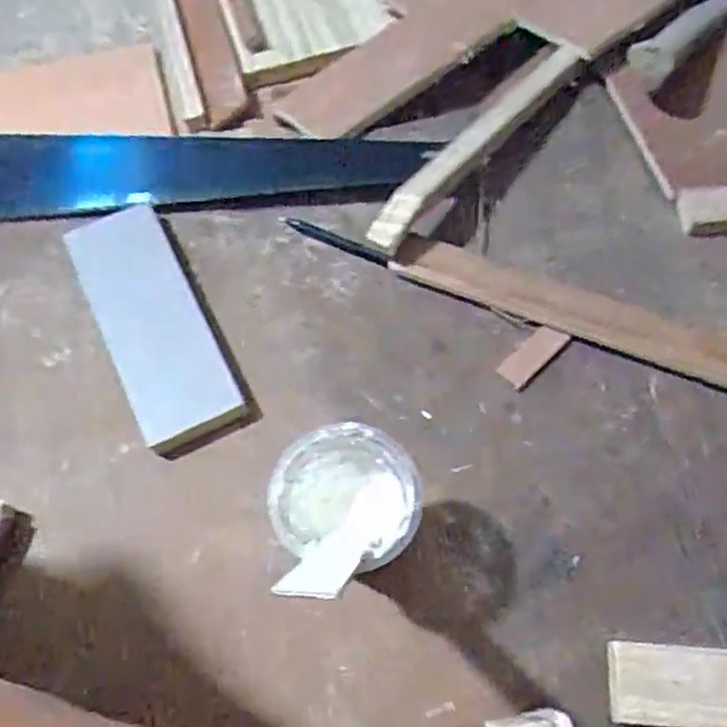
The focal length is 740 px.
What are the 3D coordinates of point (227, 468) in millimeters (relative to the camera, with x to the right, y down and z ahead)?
(-84, 65, 452)

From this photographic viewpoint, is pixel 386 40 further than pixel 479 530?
Yes

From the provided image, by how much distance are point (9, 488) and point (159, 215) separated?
207 mm

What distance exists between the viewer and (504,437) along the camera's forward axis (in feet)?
1.507

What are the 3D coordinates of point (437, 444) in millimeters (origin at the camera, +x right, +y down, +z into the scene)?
(46, 50, 457)

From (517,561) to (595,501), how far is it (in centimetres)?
6.1

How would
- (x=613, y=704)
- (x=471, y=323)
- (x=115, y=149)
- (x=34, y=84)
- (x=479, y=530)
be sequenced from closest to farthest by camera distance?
(x=613, y=704), (x=479, y=530), (x=471, y=323), (x=115, y=149), (x=34, y=84)

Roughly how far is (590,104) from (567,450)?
0.256 meters

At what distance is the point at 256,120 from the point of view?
1.966 ft

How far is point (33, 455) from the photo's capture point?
0.465 meters

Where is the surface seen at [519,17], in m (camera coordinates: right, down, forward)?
(0.117, -0.260, 0.551)

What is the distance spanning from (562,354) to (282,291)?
7.54 inches

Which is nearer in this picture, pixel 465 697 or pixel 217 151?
pixel 465 697

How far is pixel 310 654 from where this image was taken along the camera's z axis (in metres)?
0.403

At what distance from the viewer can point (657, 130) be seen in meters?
0.525

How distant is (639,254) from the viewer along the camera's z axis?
0.510m

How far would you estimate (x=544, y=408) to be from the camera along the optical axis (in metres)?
0.466

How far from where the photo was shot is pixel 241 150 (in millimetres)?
527

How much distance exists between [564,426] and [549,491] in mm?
43

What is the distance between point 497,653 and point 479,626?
0.017 metres

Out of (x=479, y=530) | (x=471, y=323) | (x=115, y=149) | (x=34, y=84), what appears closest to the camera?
(x=479, y=530)

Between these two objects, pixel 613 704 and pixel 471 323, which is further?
pixel 471 323

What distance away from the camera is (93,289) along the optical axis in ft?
1.633
